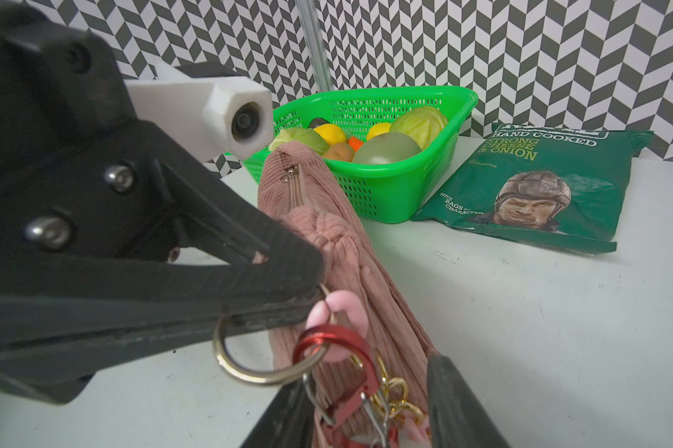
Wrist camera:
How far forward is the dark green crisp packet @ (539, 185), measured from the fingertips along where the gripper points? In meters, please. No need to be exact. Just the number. 0.22
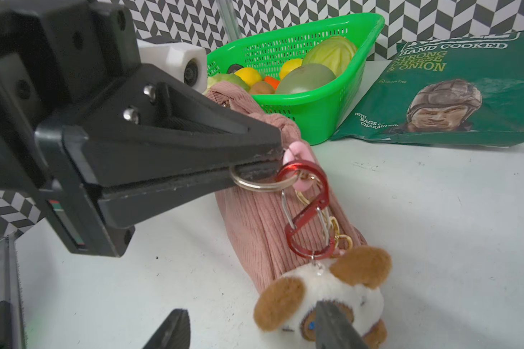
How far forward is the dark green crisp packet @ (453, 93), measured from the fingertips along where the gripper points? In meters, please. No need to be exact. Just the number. 0.23
